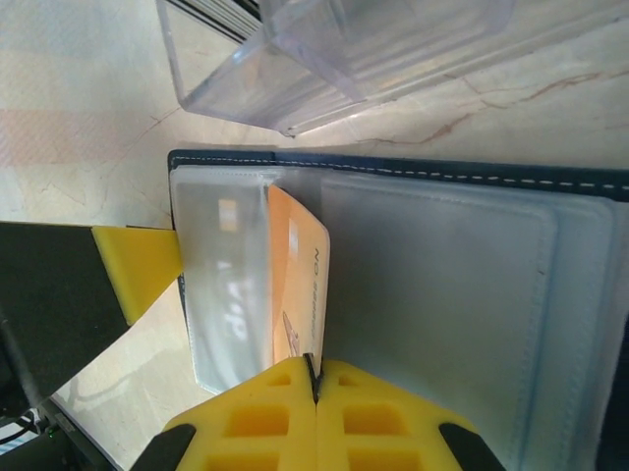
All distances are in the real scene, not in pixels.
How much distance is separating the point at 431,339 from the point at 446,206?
3.4 cm

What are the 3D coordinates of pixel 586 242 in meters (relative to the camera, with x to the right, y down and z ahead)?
(0.054, 0.001, 0.075)

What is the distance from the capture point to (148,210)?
18.9cm

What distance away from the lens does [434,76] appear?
8.7 cm

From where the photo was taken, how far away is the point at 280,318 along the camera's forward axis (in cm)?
12.1

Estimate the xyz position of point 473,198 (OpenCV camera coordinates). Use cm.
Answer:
(3.6, -0.9, 8.6)

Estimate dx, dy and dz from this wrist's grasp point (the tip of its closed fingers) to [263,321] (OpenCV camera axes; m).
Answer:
(-0.017, -0.006, 0.041)

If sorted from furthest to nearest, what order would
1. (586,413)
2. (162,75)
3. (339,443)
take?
1. (162,75)
2. (586,413)
3. (339,443)

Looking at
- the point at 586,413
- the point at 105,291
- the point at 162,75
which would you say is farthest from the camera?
the point at 162,75

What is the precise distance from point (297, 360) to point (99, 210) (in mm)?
192

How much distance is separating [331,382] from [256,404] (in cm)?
1.7

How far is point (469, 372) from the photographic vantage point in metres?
0.094

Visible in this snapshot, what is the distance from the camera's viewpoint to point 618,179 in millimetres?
69

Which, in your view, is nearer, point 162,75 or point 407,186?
point 407,186

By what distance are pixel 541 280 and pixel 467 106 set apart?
0.133ft

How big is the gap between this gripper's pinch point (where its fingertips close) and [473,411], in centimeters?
4.0

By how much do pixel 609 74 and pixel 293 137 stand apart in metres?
0.077

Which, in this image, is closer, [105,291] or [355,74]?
[355,74]

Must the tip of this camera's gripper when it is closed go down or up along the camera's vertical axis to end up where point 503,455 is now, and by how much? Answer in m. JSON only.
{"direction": "down", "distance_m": 0.018}

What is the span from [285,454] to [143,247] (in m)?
0.103

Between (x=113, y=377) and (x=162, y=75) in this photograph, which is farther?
(x=113, y=377)

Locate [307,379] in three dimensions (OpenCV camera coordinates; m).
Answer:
(-0.001, 0.029, 0.079)

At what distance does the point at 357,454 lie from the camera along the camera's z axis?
0.058m

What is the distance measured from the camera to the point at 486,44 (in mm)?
79

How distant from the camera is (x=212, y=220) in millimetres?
139

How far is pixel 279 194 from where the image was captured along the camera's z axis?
11.3 centimetres

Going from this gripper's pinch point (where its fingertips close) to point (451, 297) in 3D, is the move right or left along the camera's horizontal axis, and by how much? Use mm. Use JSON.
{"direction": "right", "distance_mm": 33}
